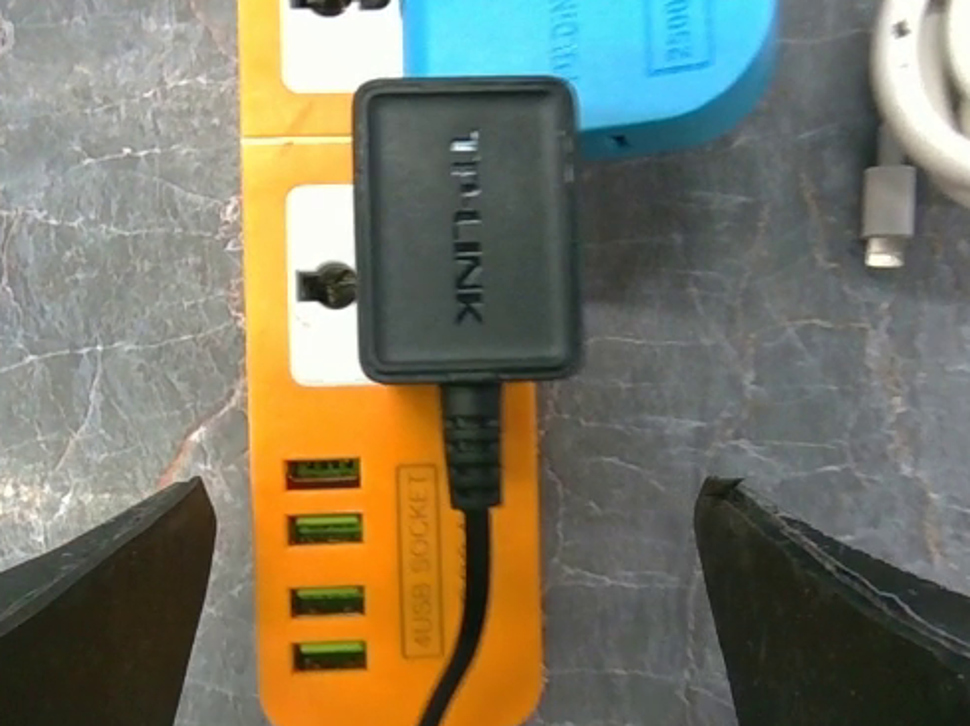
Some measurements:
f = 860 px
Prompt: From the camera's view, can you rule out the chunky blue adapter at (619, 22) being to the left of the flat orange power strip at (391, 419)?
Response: Yes.

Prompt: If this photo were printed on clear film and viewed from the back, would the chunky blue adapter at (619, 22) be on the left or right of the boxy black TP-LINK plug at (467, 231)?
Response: Left.

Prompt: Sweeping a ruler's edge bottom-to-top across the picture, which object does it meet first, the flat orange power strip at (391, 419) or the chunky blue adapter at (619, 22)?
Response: The flat orange power strip.

